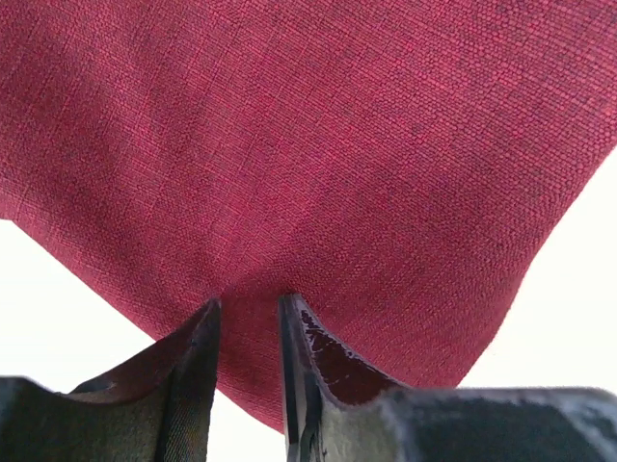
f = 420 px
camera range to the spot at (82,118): 12.3 centimetres
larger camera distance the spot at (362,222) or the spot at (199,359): The spot at (362,222)
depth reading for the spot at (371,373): 8.2 centimetres
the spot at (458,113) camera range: 11.7 centimetres
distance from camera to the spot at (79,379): 17.3 centimetres
